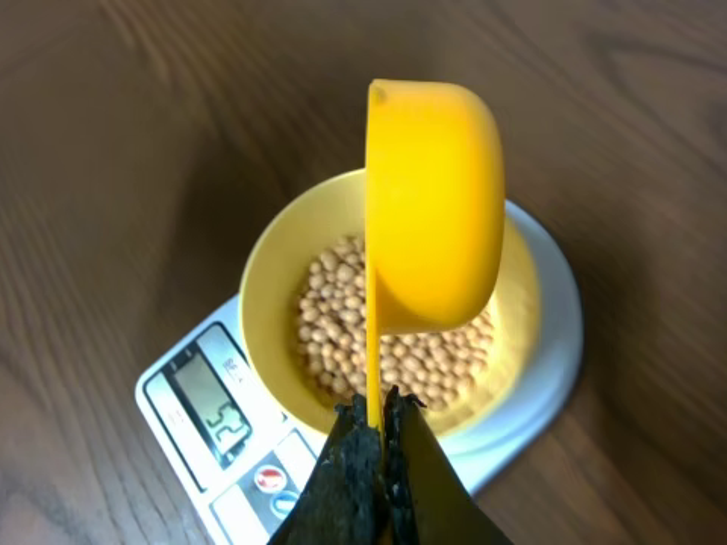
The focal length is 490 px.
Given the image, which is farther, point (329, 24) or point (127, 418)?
point (329, 24)

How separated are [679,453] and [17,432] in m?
0.351

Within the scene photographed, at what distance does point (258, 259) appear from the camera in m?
0.210

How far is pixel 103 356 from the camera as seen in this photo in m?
0.292

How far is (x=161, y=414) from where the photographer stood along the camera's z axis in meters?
0.256

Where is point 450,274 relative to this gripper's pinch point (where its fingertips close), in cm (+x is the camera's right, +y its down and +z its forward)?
(1.8, -3.4, 0.5)

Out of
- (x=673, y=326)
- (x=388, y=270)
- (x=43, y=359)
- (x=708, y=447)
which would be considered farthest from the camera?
(x=43, y=359)

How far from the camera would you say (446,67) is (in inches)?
13.96

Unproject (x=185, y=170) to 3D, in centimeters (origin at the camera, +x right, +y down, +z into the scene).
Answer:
(-12.5, -7.2, 34.4)

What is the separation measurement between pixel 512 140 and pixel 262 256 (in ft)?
0.638

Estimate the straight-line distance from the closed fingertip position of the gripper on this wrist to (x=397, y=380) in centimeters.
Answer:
12.1

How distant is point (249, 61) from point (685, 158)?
0.315 m

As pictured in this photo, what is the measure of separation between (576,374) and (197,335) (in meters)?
0.201

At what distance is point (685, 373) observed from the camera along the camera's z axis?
9.70 inches

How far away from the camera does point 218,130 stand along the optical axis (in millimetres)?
356

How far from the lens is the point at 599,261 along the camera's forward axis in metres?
0.278

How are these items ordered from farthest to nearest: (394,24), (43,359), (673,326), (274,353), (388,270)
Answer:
1. (394,24)
2. (43,359)
3. (673,326)
4. (274,353)
5. (388,270)

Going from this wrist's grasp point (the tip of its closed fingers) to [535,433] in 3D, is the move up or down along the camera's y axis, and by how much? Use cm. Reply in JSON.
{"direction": "down", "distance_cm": 3.9}

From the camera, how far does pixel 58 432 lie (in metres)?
0.275

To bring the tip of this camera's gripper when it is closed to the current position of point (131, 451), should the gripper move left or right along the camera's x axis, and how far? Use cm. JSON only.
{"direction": "left", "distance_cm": 12.6}

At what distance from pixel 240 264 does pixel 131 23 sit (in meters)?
0.272

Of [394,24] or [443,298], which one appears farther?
[394,24]

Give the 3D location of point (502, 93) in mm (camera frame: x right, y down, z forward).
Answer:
(96, -124, 338)

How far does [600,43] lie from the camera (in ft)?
1.136

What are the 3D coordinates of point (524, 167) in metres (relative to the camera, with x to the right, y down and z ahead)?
(0.102, -0.067, 0.310)

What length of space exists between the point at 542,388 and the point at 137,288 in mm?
244

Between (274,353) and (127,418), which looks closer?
(274,353)
